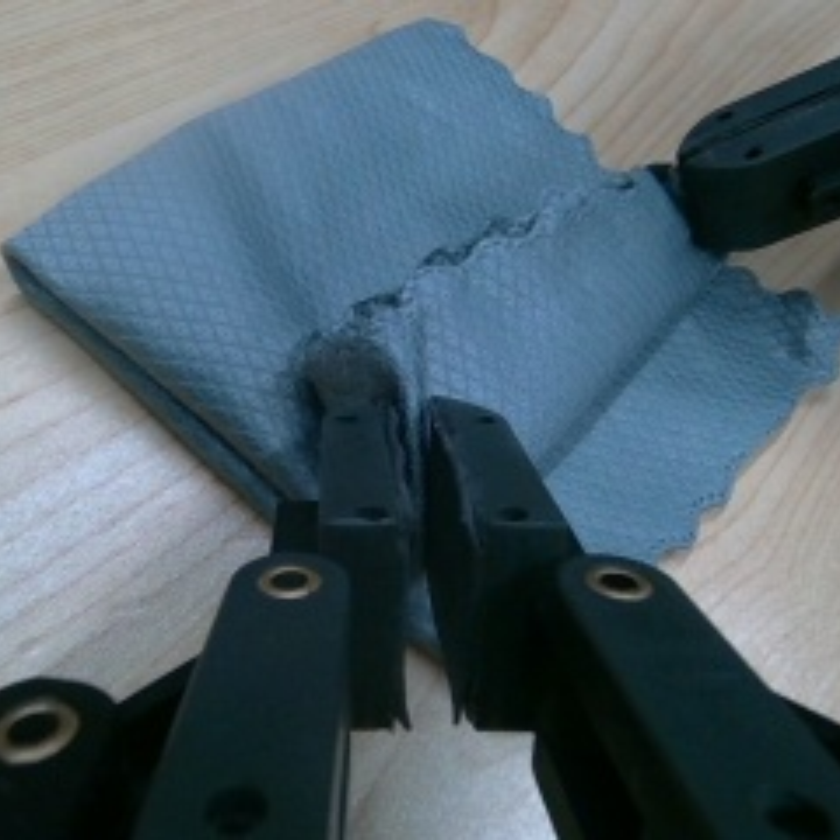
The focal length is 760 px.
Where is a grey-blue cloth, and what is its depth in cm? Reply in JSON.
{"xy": [372, 222], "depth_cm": 14.5}
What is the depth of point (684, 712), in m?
0.052
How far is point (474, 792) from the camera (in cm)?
10.4
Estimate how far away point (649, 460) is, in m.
0.130
